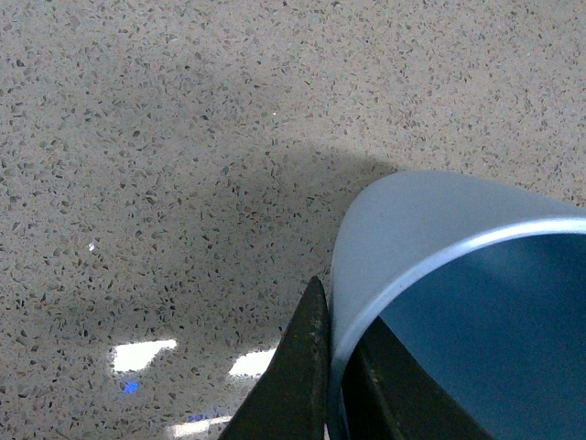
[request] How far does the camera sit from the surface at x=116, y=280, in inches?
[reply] 5.8 in
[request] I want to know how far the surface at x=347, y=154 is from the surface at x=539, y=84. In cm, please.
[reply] 12.8 cm
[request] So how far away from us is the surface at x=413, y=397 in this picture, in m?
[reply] 0.061 m
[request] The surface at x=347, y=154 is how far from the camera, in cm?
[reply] 17.6 cm
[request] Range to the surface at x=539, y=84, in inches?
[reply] 8.2 in
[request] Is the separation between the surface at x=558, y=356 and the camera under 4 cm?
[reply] nope
